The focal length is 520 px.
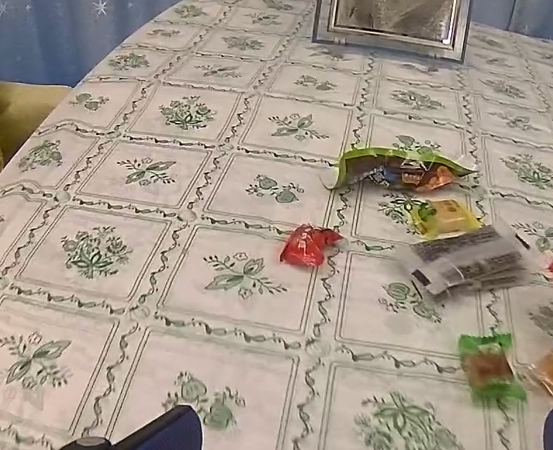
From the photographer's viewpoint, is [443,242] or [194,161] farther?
[194,161]

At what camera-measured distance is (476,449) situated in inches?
8.80

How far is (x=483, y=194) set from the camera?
15.17 inches

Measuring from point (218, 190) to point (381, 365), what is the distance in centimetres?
17.5

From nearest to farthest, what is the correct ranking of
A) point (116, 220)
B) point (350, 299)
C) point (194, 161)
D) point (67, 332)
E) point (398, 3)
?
point (67, 332), point (350, 299), point (116, 220), point (194, 161), point (398, 3)

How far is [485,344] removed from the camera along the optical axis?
25.7 centimetres

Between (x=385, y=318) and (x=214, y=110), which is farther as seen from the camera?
(x=214, y=110)

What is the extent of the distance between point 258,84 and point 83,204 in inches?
8.56

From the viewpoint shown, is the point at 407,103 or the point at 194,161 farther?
the point at 407,103

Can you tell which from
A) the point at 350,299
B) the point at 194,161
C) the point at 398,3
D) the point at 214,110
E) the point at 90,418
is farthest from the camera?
the point at 398,3

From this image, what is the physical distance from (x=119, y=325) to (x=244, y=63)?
0.34 m

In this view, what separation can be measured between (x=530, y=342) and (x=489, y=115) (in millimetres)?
278

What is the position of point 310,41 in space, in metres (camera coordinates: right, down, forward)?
(0.034, -0.218, 0.597)

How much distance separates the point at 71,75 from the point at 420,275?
97.4cm

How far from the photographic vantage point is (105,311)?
0.940ft

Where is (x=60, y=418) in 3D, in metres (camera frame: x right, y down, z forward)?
(-0.112, 0.091, 0.235)

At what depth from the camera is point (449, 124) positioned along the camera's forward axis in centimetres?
45.6

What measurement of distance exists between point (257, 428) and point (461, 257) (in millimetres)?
155

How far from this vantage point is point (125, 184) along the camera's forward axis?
0.38m

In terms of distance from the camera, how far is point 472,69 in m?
0.57

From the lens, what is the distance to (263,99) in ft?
1.56

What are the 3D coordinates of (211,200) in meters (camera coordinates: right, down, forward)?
(-0.046, -0.017, 0.365)

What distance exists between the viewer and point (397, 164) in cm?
36.4
